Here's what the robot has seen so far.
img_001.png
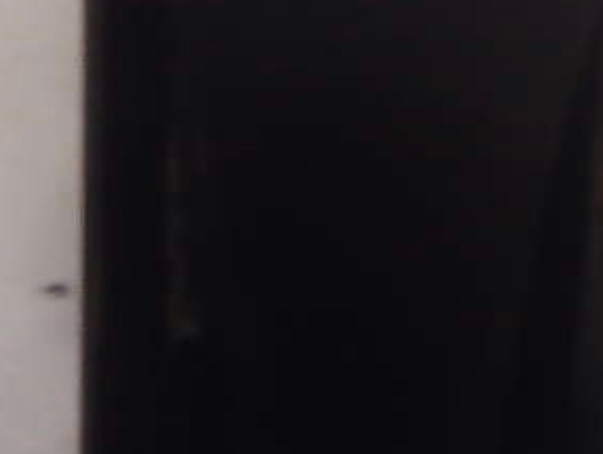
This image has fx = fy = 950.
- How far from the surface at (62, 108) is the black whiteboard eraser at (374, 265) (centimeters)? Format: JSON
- {"value_cm": 3.8}
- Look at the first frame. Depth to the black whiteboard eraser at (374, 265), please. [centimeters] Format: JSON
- {"value_cm": 10.4}
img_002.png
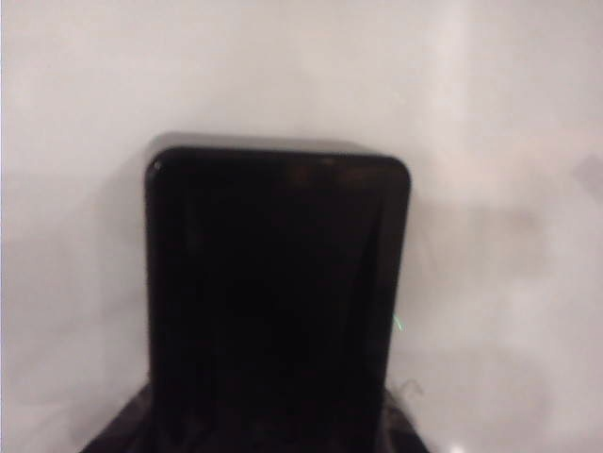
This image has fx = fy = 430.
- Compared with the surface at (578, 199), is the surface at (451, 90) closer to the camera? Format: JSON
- {"value": true}
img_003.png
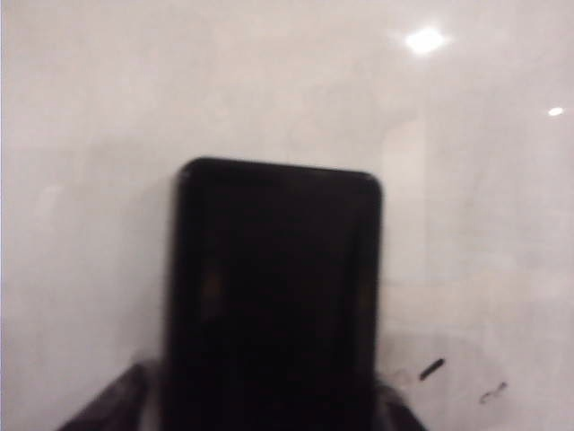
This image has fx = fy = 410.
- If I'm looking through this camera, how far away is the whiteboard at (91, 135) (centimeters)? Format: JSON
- {"value_cm": 9.7}
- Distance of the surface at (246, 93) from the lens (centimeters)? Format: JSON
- {"value_cm": 10.8}
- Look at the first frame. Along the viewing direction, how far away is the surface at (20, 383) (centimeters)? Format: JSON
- {"value_cm": 11.8}
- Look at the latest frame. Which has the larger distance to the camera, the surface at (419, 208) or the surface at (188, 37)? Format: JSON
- {"value": "surface at (419, 208)"}
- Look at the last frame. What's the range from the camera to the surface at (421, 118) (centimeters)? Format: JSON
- {"value_cm": 12.6}
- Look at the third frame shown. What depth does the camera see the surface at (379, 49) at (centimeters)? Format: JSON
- {"value_cm": 12.0}
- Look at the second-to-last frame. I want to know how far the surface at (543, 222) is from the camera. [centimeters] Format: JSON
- {"value_cm": 11.5}
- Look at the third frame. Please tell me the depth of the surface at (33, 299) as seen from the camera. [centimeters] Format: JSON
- {"value_cm": 9.5}
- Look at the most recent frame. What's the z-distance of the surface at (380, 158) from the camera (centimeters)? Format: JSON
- {"value_cm": 12.2}
